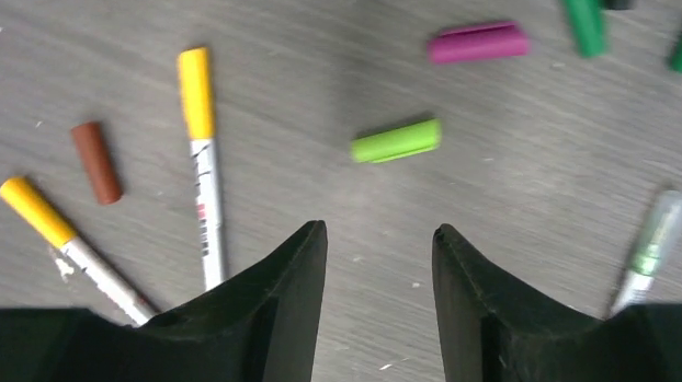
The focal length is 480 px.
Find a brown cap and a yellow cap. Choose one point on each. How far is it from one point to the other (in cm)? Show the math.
Brown cap: at (86, 134), depth ≈ 22.6 cm
Yellow cap: at (18, 194), depth ≈ 23.9 cm
Gap across the image ≈ 5.3 cm
Depth gap = 23.9 − 22.6 = 1.3 cm
Straight-line distance = √(gap across the image² + depth gap²) = √(5.3² + 1.3²) = 5.5 cm
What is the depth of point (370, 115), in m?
0.225
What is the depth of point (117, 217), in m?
0.251
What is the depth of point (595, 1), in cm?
19.4
